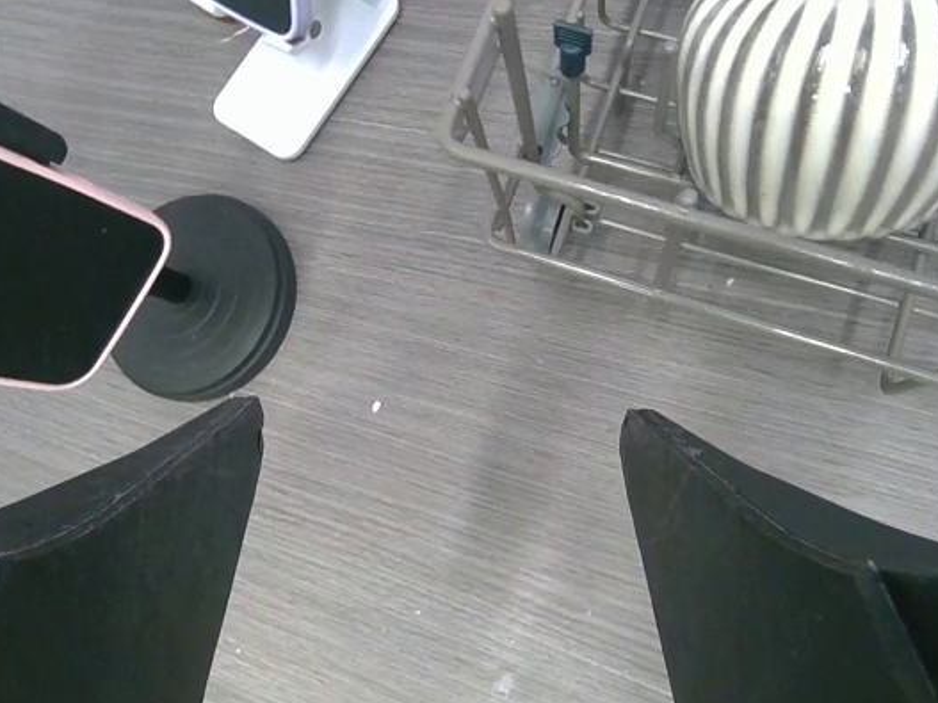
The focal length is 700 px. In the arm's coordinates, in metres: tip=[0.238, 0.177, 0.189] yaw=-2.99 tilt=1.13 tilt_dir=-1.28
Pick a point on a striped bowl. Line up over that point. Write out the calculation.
Striped bowl: pixel (849, 48)
Spot straight below the gripper: (551, 467)
Offset right in the picture ≈ 0.100 m
Offset up in the picture ≈ 0.098 m
Picture right, in the arm's axes = (cos(yaw), sin(yaw)) = (cos(-2.99), sin(-2.99)) = (-0.989, -0.151)
Picture up, in the arm's axes = (-sin(yaw), cos(yaw)) = (0.151, -0.989)
Move = offset right × picture right + offset up × picture up = 0.100 × (-0.989, -0.151) + 0.098 × (0.151, -0.989) = (-0.084, -0.112) m
New position = tip + move = (0.238, 0.177) + (-0.084, -0.112) = (0.154, 0.065) m
Length of the move = √((-0.084)² + (-0.112)²) = 0.140 m
Lined up before the move (within 0.02 m)? 0.140 ≥ 0.02, so no
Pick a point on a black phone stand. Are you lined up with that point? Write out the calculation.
Black phone stand: pixel (212, 324)
Spot straight below the gripper: (551, 467)
Offset right in the picture ≈ -0.167 m
Offset up in the picture ≈ 0.071 m
Picture right, in the arm's axes = (cos(yaw), sin(yaw)) = (cos(-2.99), sin(-2.99)) = (-0.989, -0.151)
Picture up, in the arm's axes = (-sin(yaw), cos(yaw)) = (0.151, -0.989)
Move = offset right × picture right + offset up × picture up = -0.167 × (-0.989, -0.151) + 0.071 × (0.151, -0.989) = (0.176, -0.045) m
New position = tip + move = (0.238, 0.177) + (0.176, -0.045) = (0.414, 0.132) m
Length of the move = √(0.176² + (-0.045)²) = 0.182 m
Lined up (within 0.02 m)? 0.182 ≥ 0.02, so no
